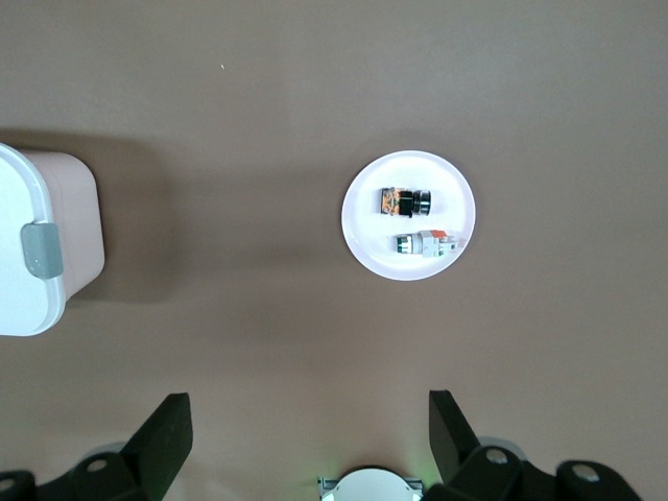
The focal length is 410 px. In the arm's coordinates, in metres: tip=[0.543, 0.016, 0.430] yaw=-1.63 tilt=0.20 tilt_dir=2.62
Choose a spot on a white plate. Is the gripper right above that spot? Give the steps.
White plate: at (370, 230)
Where the gripper would land: (352, 206)
Gap right in the picture: about 0.024 m
Gap up in the picture: about -0.036 m
Picture right, in the arm's axes = (cos(yaw), sin(yaw)) = (cos(-1.63), sin(-1.63)) = (-0.059, -0.998)
Picture up, in the arm's axes = (-sin(yaw), cos(yaw)) = (0.998, -0.059)
Move = gap right * picture right + gap up * picture up = 0.024 * (-0.059, -0.998) + (-0.036) * (0.998, -0.059) = (-0.037, -0.022) m
Goal = tip + move = (0.543, 0.016) + (-0.037, -0.022) = (0.506, -0.006) m
Length of the move = sqrt((-0.037)^2 + (-0.022)^2) = 0.043 m
Lined up (within 0.02 m)? 0.043 >= 0.02, so no
